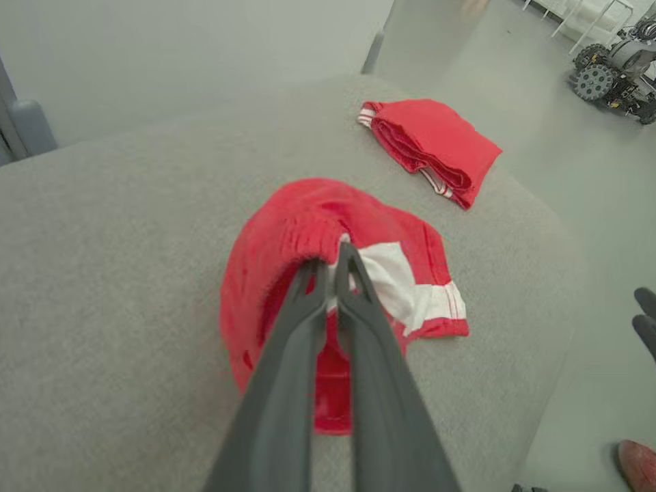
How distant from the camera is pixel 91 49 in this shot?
0.492m

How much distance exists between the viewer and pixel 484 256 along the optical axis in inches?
15.67

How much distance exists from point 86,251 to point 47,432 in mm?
122

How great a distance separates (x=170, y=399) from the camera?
213 mm

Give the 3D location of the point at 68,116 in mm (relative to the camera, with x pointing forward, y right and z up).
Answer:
(547, -450, 225)

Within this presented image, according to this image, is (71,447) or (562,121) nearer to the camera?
(71,447)

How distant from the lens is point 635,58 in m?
2.233

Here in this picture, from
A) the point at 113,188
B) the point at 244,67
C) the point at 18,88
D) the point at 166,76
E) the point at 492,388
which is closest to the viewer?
the point at 113,188

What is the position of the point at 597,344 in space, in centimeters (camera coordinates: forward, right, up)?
(108.2, 87.6, -32.2)

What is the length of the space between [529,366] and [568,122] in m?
2.371

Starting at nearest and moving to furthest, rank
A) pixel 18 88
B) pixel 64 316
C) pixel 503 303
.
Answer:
pixel 64 316, pixel 503 303, pixel 18 88

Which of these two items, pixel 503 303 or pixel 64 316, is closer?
pixel 64 316

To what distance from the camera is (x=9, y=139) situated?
0.511m

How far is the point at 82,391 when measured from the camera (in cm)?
19.9

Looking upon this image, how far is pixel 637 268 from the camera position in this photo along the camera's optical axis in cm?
140.8

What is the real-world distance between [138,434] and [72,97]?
58.3cm

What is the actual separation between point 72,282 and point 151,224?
7.1cm

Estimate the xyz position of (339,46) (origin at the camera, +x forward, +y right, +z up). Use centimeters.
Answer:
(91.6, 3.2, 56.7)

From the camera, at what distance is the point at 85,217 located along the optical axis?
0.856 feet

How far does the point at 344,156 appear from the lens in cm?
40.9

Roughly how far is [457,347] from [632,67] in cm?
314.3

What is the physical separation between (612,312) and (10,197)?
1.582 m

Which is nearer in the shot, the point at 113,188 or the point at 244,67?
the point at 113,188
